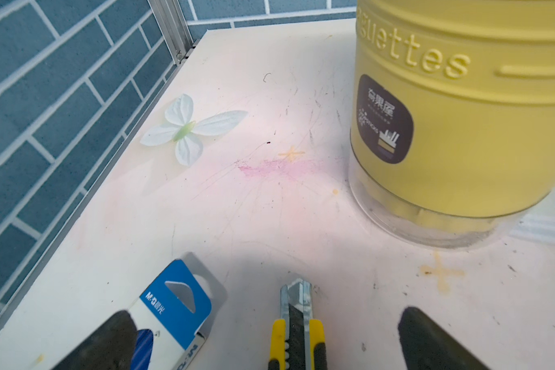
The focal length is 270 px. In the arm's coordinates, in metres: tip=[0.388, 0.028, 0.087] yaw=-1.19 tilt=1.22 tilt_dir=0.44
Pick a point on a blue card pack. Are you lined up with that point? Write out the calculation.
Blue card pack: at (176, 304)
Spot straight below the gripper: (285, 351)
Error right in the image ≈ -0.063 m
Error up in the image ≈ 0.022 m
Image right, in the arm's axes = (cos(yaw), sin(yaw)) = (cos(-1.19), sin(-1.19)) = (0.372, -0.928)
Image up, in the arm's axes = (-sin(yaw), cos(yaw)) = (0.928, 0.372)
Move = error right × image right + error up × image up = -0.063 × (0.372, -0.928) + 0.022 × (0.928, 0.372) = (-0.003, 0.067) m
Target = tip + move = (0.388, 0.028) + (-0.003, 0.067) = (0.385, 0.095) m
Length of the move = √((-0.003)² + 0.067²) = 0.067 m
Lined up (within 0.02 m)? 0.067 ≥ 0.02, so no
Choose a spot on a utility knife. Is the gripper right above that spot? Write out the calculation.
Utility knife: at (296, 335)
Spot straight below the gripper: (285, 351)
Error right in the image ≈ 0.006 m
Error up in the image ≈ 0.007 m
Image right, in the arm's axes = (cos(yaw), sin(yaw)) = (cos(-1.19), sin(-1.19)) = (0.372, -0.928)
Image up, in the arm's axes = (-sin(yaw), cos(yaw)) = (0.928, 0.372)
Move = error right × image right + error up × image up = 0.006 × (0.372, -0.928) + 0.007 × (0.928, 0.372) = (0.009, -0.003) m
Target = tip + move = (0.388, 0.028) + (0.009, -0.003) = (0.397, 0.025) m
Length of the move = √(0.009² + (-0.003)²) = 0.009 m
Lined up (within 0.02 m)? 0.009 < 0.02, so yes
